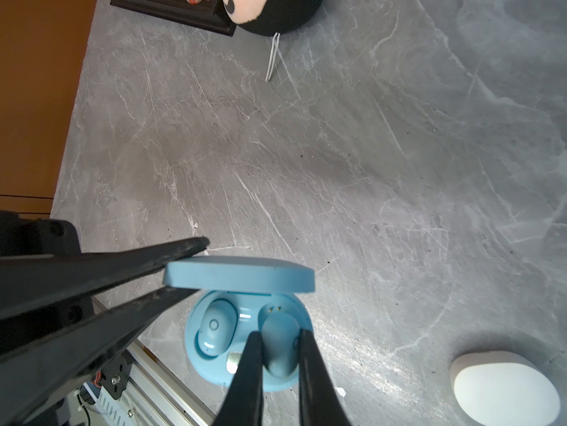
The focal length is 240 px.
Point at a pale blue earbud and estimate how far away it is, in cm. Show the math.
Location: (219, 320)
Opposite edges: (201, 323), (233, 332)
Size in pixels = sqrt((233 - 201)^2 + (332 - 323)^2) = 33 px
Actual size ≈ 1.4 cm
Depth = focal length * actual size / size in pixels = 240 * 1.4 / 33 = 10.2 cm
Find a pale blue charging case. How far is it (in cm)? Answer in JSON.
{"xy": [252, 284], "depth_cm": 7.9}
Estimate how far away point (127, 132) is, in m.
0.41
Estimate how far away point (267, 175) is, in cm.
28.6
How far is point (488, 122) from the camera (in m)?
0.20
